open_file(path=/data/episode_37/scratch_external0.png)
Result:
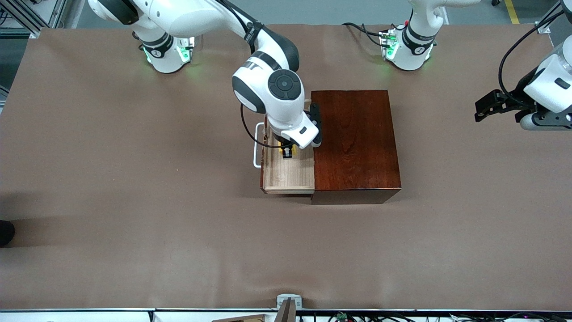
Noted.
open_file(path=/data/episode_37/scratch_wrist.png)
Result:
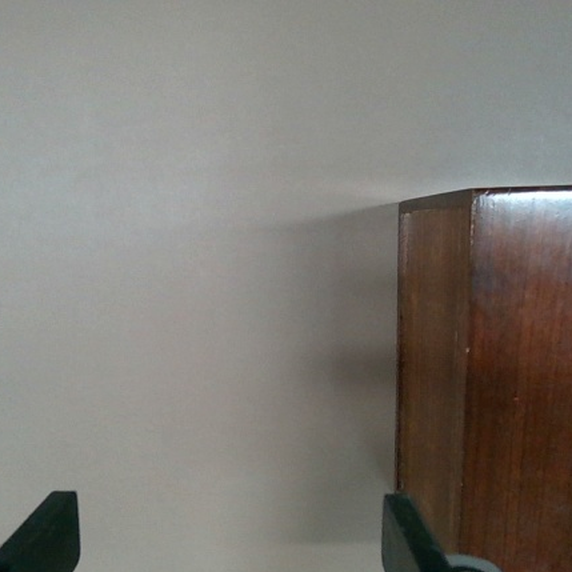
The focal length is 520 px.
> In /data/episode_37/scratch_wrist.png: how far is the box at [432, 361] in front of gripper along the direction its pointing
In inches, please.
11.6 in
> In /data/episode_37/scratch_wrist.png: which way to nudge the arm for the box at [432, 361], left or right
Right
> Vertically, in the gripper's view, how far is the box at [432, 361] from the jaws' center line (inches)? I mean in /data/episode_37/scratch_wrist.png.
0.2 in up
